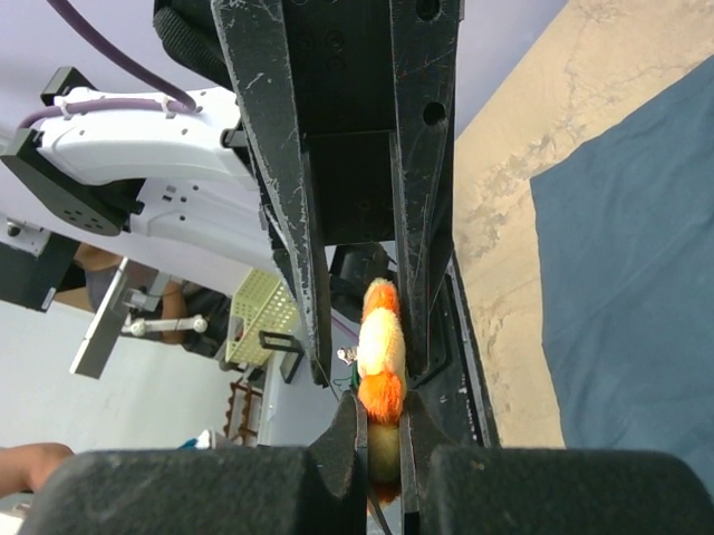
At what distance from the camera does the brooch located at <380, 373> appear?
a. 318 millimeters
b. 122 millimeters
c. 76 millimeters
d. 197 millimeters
b
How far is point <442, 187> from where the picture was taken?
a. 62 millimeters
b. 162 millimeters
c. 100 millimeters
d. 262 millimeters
b
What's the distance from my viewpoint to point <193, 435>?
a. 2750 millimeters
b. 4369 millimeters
a
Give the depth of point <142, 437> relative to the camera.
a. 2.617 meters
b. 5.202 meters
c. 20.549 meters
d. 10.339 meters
a
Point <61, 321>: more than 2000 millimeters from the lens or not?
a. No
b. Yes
b
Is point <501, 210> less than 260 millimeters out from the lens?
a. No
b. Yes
a
